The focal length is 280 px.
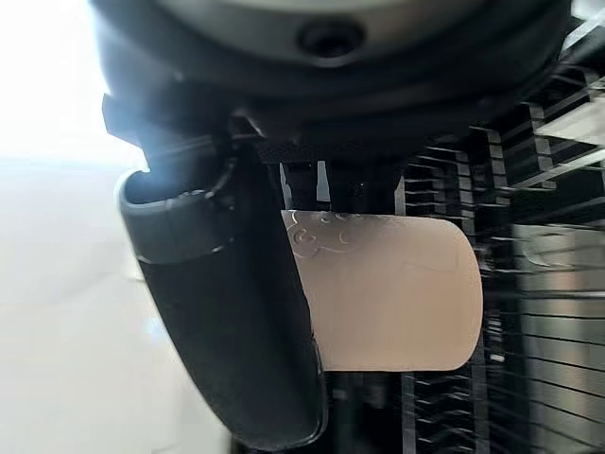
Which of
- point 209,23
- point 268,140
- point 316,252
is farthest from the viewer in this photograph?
point 316,252

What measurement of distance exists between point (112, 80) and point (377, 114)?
0.151 ft

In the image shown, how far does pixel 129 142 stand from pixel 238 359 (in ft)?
0.171

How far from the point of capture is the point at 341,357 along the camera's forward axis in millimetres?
107

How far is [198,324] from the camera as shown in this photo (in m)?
0.061

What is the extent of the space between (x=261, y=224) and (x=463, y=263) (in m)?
0.093

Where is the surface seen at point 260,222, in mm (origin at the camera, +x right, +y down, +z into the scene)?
(-9, -3, 63)

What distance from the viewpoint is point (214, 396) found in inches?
2.79

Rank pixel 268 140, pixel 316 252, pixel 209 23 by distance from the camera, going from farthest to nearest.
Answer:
pixel 316 252 → pixel 268 140 → pixel 209 23

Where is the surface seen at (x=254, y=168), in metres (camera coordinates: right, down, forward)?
(-0.010, -0.015, 0.063)

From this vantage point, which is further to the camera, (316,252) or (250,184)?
(316,252)

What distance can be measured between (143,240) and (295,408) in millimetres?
57

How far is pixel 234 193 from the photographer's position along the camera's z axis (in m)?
0.056

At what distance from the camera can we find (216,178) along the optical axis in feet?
0.181

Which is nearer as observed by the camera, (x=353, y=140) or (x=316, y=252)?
(x=353, y=140)

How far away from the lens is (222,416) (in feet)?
0.246

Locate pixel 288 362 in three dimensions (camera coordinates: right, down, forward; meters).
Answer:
(-0.003, 0.031, 0.071)

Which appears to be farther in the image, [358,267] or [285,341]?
[358,267]

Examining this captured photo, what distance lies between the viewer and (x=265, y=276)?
6.2 centimetres

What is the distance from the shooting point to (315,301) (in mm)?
103

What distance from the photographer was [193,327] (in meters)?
0.061

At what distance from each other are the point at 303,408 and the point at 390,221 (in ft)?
0.251

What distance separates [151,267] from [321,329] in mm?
66
